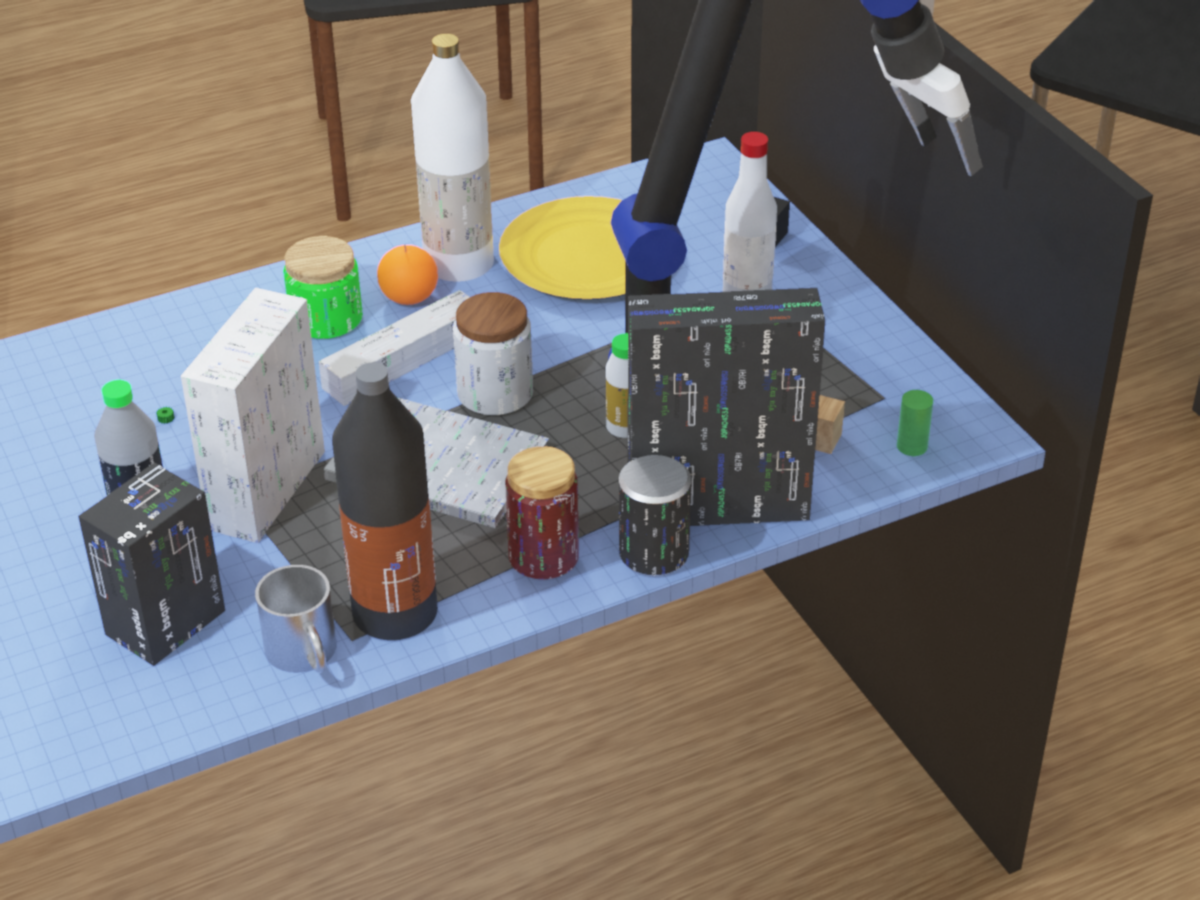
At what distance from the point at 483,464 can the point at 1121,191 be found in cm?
73.7

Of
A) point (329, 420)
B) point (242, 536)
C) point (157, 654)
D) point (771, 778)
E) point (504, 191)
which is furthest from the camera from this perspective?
point (504, 191)

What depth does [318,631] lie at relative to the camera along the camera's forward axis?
2.071 metres

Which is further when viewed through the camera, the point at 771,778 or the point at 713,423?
the point at 771,778

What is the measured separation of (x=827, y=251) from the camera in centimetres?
264.0

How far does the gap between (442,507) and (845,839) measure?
37.39 inches

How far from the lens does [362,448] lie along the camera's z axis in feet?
6.467

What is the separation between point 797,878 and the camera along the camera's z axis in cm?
285.8

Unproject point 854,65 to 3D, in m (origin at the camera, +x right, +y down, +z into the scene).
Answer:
(0.313, -0.473, 2.587)

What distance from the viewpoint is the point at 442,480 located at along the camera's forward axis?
2.287m

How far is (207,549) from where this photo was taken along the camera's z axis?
209.4 cm

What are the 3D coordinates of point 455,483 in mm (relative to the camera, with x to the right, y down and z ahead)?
(-157, 36, 2283)

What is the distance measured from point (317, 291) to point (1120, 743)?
1372mm

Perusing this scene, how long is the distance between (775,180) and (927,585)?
23.16 inches

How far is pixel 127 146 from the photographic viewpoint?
4.276m

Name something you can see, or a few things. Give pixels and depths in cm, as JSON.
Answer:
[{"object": "can", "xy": [654, 515], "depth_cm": 213.5}, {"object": "mug", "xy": [296, 619], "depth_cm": 204.6}]

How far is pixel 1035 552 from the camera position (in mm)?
2542

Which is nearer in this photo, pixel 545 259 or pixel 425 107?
pixel 425 107
